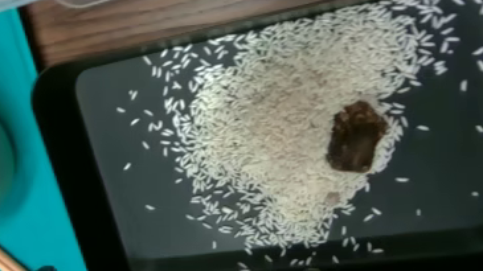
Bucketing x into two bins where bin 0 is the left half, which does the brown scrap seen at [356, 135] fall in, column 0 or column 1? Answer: column 1
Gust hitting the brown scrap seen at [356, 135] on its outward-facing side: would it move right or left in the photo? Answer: left
